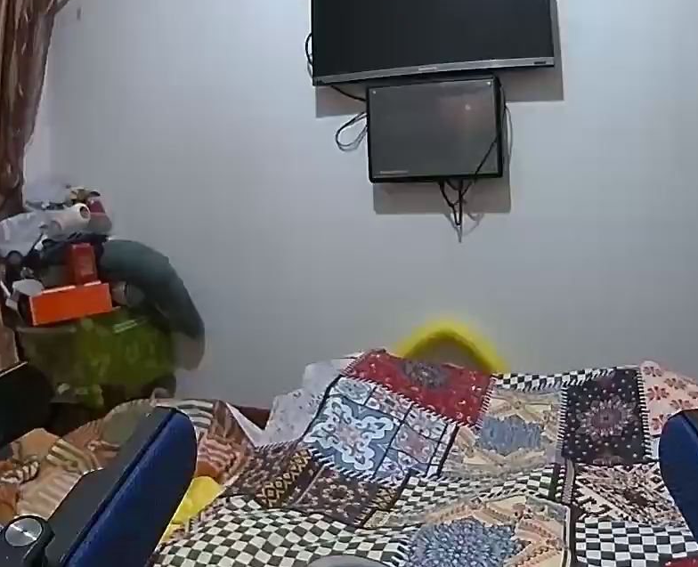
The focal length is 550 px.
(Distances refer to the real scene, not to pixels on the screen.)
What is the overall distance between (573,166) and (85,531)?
1.577m

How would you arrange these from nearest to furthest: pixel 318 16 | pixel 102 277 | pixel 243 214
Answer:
pixel 318 16, pixel 102 277, pixel 243 214

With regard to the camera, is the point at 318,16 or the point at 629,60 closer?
the point at 629,60

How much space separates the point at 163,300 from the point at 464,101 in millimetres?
1185

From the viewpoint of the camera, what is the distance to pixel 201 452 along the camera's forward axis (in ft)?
3.876

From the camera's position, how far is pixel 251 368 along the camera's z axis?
1.954 m

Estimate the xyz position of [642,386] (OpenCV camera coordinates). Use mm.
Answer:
(499, 184, 841)

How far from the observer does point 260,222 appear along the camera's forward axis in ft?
6.016

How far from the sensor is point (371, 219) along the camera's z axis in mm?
1699

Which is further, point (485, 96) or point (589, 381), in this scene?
point (485, 96)

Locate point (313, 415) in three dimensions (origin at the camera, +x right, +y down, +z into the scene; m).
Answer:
(-0.058, 0.207, 0.854)

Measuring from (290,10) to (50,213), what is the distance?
112.2 centimetres

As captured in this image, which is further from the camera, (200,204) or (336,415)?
(200,204)

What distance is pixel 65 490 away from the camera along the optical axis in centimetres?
92.8

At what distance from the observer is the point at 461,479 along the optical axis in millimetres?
732

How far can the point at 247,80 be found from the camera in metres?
1.763

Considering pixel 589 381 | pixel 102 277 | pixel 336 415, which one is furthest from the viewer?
pixel 102 277

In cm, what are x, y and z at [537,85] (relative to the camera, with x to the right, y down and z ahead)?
(53.1, -57.2, 144.3)

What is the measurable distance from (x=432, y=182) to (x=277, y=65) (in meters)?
0.655

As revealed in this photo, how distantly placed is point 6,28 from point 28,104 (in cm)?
35.4

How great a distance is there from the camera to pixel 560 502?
58.2 cm

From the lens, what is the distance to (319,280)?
1.797 m

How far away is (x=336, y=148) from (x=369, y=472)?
46.14 inches
